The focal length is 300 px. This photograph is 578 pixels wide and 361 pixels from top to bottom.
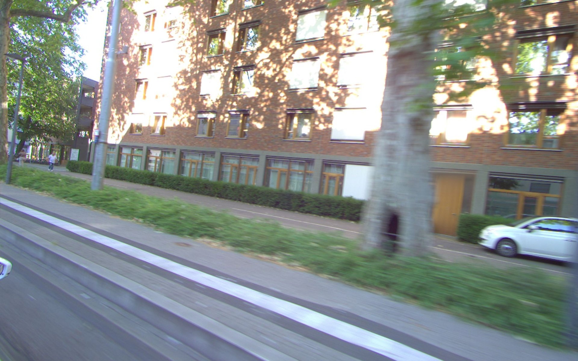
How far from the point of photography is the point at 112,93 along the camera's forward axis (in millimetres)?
8979

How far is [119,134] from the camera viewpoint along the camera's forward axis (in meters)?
28.7

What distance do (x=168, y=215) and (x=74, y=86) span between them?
4718 centimetres

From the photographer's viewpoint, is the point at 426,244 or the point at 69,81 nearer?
the point at 426,244

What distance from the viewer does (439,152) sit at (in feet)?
46.8

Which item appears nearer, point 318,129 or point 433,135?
point 433,135

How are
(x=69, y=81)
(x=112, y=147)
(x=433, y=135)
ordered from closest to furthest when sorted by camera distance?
(x=433, y=135)
(x=112, y=147)
(x=69, y=81)

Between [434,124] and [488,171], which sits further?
[488,171]

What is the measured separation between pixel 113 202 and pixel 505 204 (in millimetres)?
15037

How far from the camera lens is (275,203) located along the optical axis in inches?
669

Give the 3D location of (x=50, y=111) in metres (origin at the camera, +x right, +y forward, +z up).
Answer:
(-35.87, 44.43, 11.14)

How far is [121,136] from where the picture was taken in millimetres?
28480

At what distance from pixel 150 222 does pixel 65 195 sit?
4.22m

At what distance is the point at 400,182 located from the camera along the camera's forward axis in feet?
14.0

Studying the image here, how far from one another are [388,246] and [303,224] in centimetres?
781

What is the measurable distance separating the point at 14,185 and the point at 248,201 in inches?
405

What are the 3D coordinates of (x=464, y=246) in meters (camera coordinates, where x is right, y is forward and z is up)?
(6.39, 10.88, -2.04)

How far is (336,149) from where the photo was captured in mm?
17099

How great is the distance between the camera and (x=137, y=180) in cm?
2356

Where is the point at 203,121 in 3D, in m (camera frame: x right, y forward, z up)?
(-6.91, 23.49, 5.11)

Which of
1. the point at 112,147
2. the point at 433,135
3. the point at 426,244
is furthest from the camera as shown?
the point at 112,147

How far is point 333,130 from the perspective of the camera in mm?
17203

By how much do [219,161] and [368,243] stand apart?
1876cm
